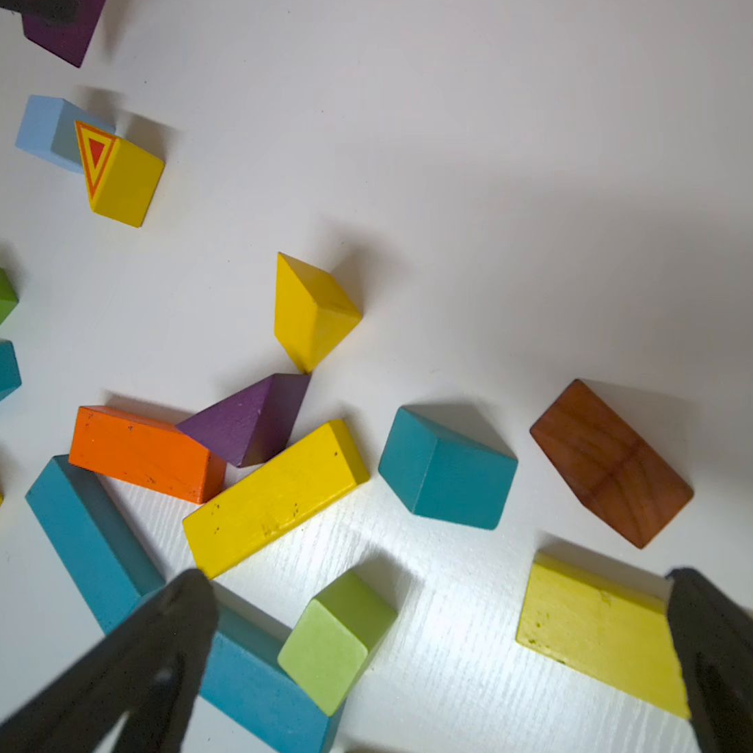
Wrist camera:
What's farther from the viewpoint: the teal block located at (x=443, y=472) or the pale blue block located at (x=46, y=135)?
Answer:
The pale blue block
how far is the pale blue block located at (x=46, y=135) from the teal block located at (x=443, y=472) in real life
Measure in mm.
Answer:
Roughly 278 mm
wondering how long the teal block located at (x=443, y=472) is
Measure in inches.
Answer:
Roughly 2.2 in
